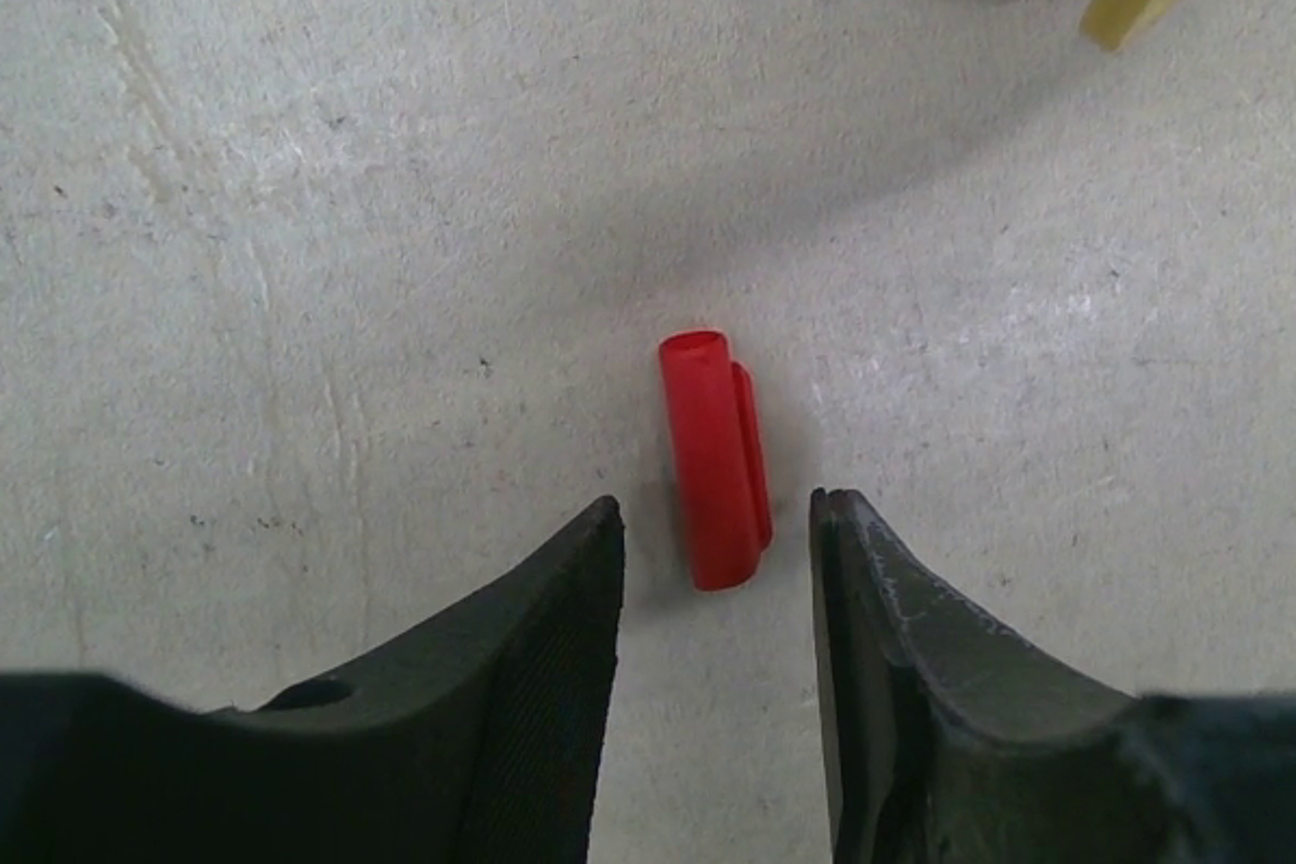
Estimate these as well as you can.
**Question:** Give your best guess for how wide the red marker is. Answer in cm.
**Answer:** The true width of the red marker is 1.4 cm.

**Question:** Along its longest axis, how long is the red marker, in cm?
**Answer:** The longest side of the red marker is approximately 4.3 cm.

